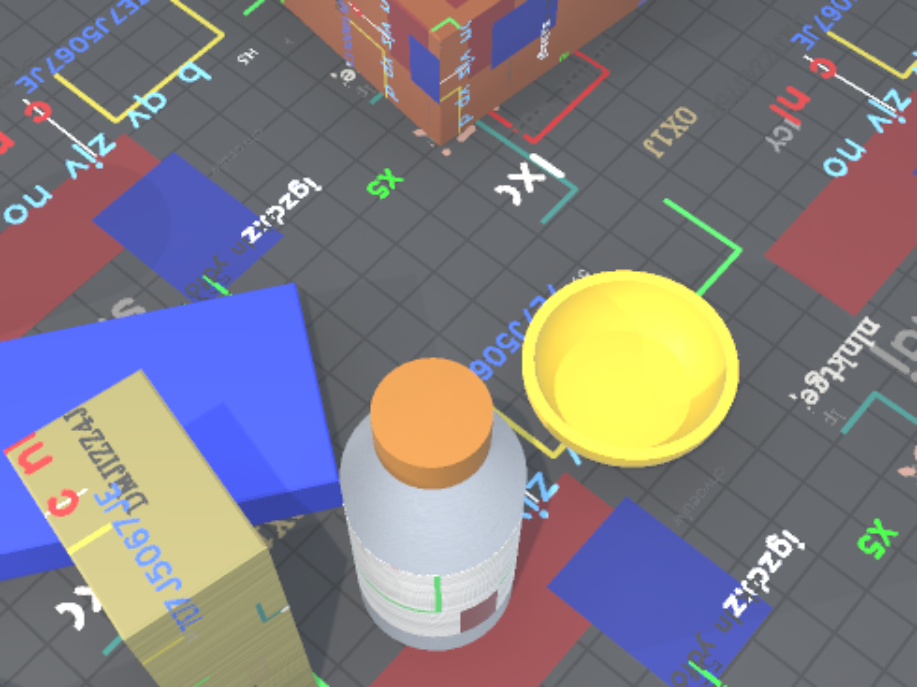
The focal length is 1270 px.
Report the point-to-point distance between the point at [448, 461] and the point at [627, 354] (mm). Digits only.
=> 162
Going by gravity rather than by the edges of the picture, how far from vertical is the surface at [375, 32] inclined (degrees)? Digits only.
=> 0
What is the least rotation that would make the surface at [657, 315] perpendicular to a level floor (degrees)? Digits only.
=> 29
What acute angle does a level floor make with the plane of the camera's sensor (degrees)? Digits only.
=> 30
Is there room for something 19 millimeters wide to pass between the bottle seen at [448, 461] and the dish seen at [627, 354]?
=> yes
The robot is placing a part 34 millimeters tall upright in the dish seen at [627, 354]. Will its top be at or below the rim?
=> no
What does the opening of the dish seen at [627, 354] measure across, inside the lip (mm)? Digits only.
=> 64
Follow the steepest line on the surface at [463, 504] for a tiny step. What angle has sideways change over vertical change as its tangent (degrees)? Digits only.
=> 27
